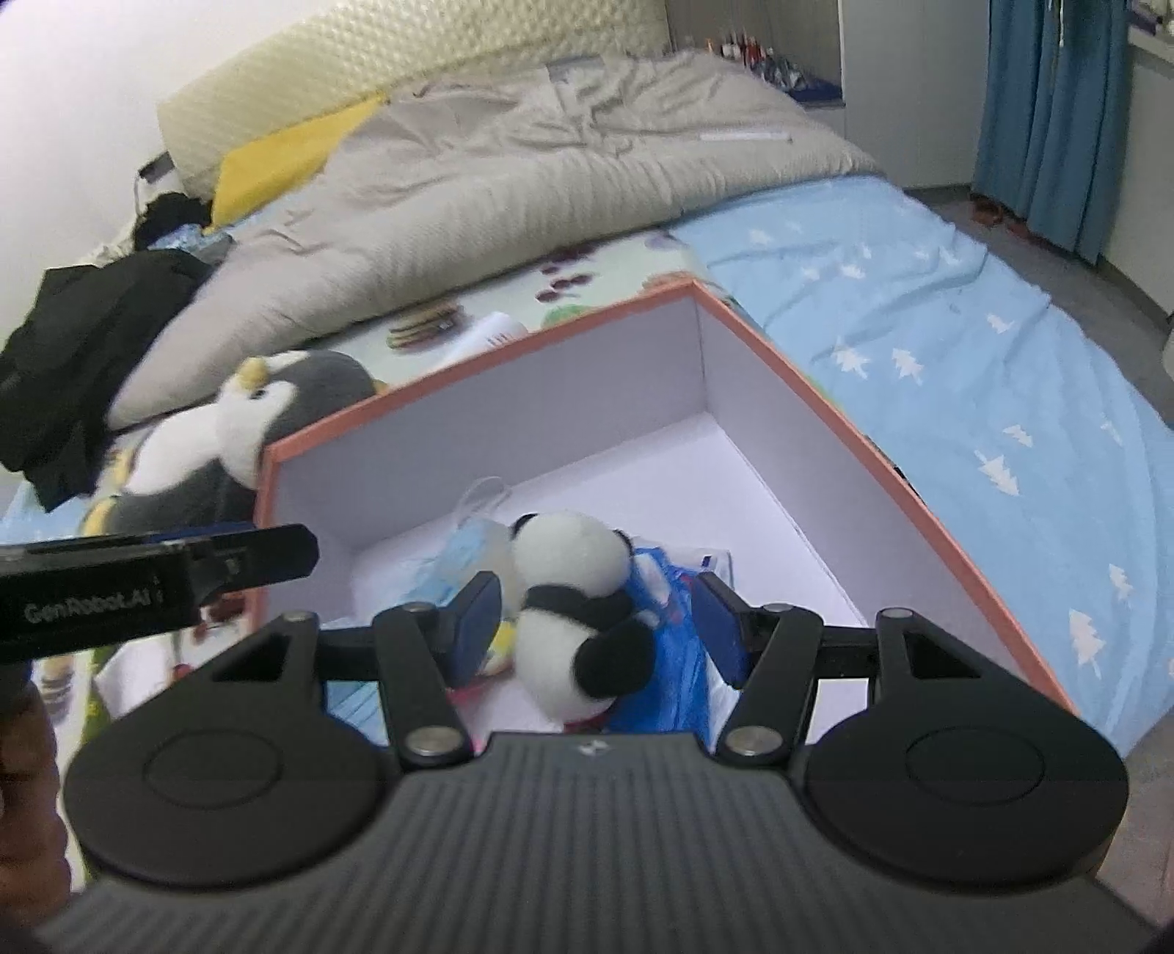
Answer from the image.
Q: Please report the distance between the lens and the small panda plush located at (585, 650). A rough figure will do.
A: 22 centimetres
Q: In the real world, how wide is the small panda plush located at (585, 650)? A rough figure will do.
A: 6 centimetres
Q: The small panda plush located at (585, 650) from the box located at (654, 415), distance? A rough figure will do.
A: 22 centimetres
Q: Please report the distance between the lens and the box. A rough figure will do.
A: 41 centimetres
